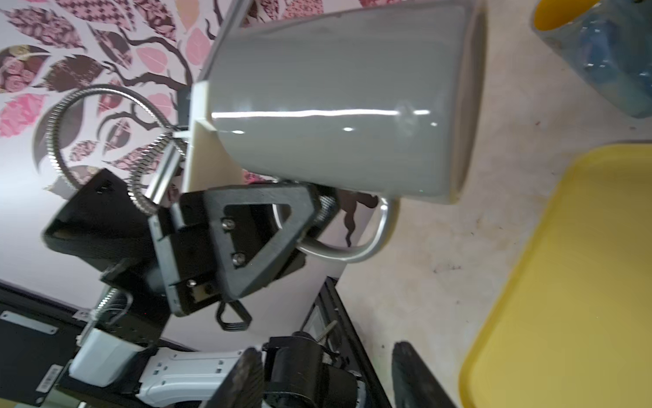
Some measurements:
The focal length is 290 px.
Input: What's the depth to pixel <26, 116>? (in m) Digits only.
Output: 0.557
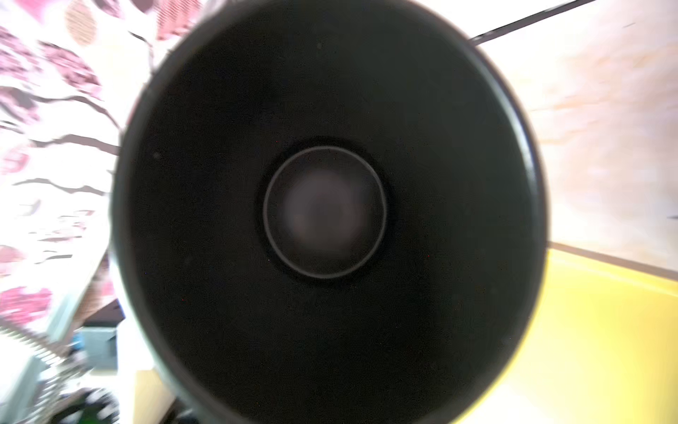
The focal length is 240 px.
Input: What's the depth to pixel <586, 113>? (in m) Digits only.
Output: 0.295
